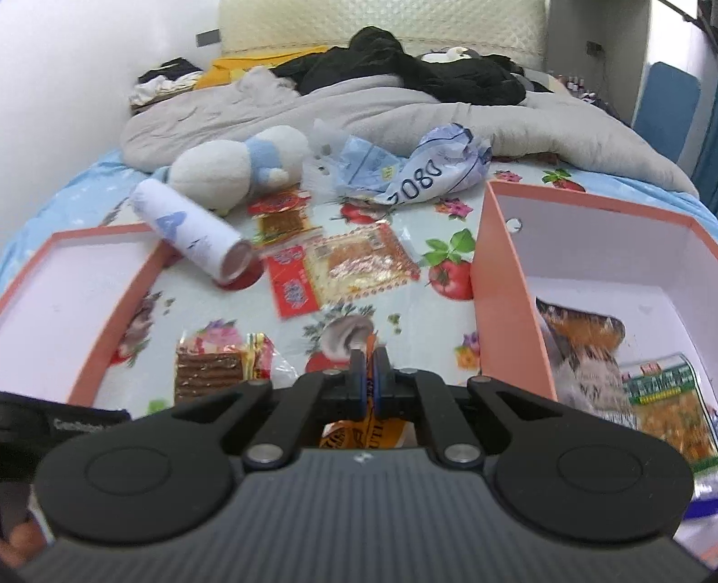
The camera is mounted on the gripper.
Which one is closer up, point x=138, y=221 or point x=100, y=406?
Point x=100, y=406
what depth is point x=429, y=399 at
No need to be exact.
Roughly 8 cm
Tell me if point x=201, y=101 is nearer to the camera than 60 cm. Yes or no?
No
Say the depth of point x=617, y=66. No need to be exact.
Roughly 112 cm
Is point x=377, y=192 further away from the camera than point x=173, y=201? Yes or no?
Yes
